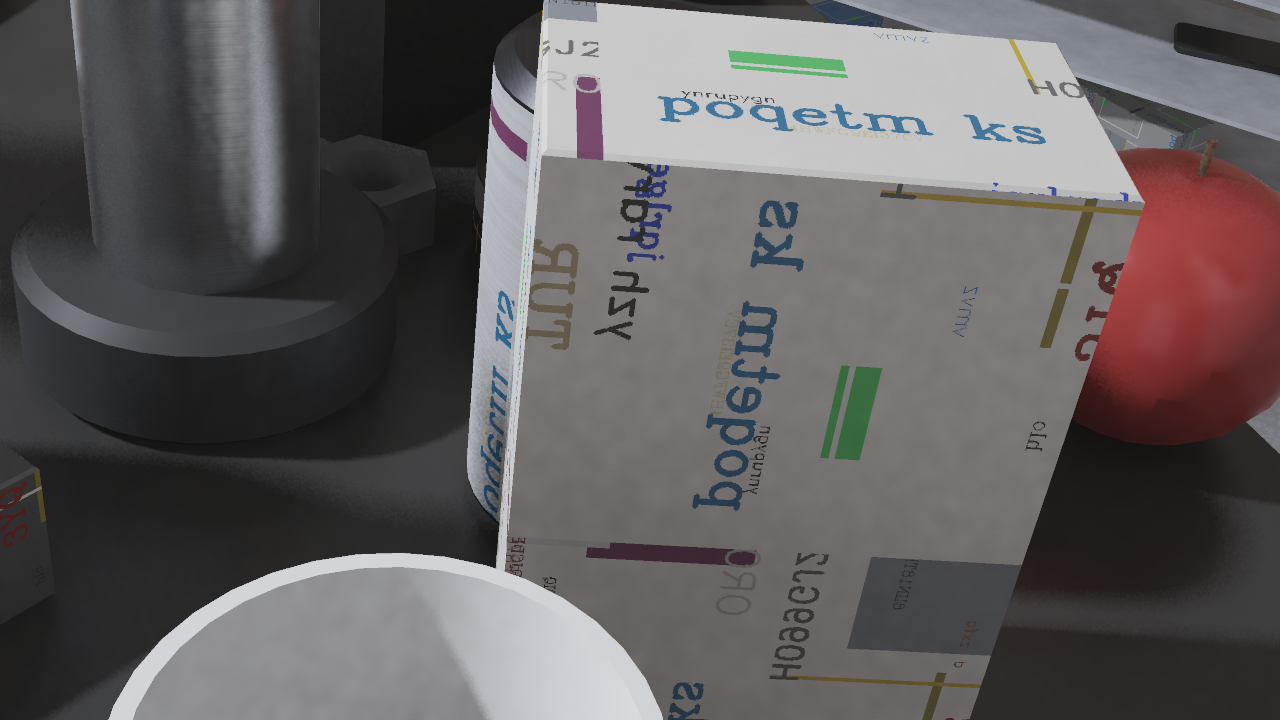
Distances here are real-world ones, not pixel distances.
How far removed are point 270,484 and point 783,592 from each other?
0.513 feet

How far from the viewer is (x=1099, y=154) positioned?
275 millimetres

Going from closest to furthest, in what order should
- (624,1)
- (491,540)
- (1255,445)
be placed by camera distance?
(624,1), (491,540), (1255,445)

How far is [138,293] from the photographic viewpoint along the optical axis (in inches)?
16.24

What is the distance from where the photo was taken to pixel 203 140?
15.36 inches

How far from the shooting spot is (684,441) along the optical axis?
11.43 inches

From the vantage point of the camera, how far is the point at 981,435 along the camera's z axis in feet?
0.96

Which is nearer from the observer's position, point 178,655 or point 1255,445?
point 178,655

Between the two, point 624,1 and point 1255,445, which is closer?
point 624,1

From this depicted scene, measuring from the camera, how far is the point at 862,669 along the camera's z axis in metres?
0.33

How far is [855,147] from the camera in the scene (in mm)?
267

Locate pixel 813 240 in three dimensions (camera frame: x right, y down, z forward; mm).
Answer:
(28, -19, 267)

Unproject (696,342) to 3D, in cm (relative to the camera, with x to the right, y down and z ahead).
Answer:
(0.9, -0.3, 27.8)

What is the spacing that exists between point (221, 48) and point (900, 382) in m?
0.18

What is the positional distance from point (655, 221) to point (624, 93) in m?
0.03

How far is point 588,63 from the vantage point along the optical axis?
0.28 metres

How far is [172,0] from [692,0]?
0.34m

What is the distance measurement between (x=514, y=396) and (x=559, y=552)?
0.03m

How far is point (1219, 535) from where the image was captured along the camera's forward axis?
1.442 ft

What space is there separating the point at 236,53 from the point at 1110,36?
1.67 metres

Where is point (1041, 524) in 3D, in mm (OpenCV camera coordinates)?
(105, 43, 435)

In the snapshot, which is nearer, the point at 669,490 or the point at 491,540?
the point at 669,490

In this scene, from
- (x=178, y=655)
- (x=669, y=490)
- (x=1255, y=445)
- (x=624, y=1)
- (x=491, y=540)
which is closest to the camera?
(x=178, y=655)
